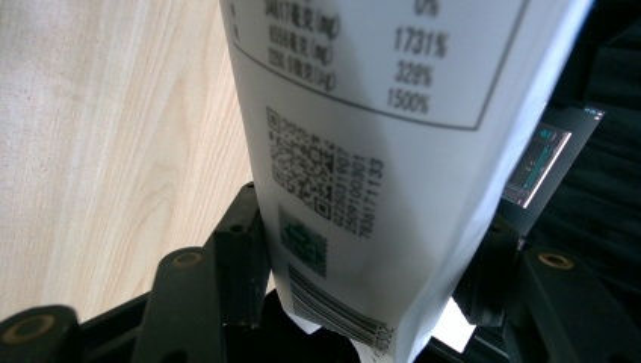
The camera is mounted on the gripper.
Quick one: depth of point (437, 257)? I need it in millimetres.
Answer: Approximately 63 mm
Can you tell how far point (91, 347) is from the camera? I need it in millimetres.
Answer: Approximately 63 mm
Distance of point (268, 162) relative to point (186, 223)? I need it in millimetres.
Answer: Approximately 225 mm
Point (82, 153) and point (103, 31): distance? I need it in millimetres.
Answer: Approximately 62 mm
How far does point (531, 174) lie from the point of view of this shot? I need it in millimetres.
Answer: Approximately 1519 mm
